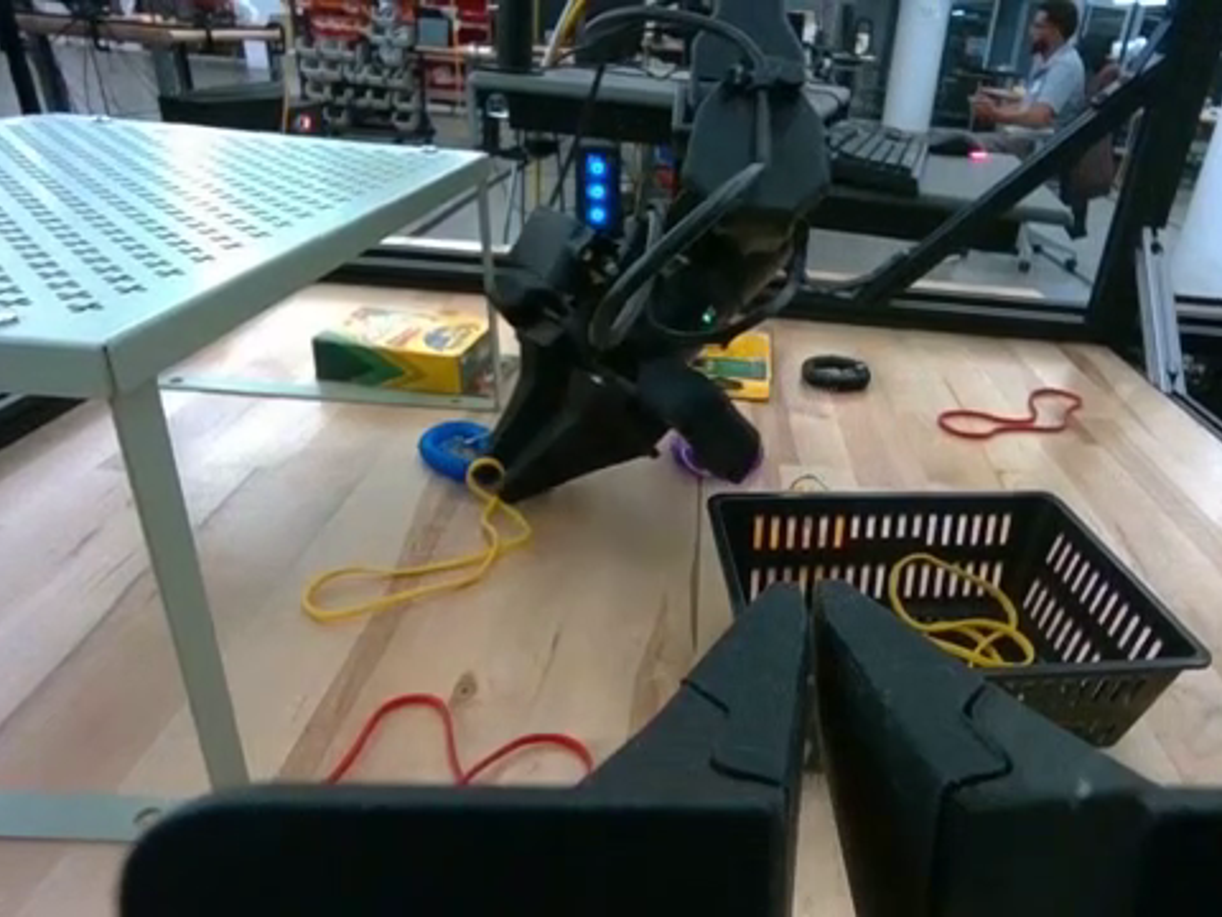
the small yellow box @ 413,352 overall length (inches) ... 4.3
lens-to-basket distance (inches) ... 10.7
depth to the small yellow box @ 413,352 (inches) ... 20.8
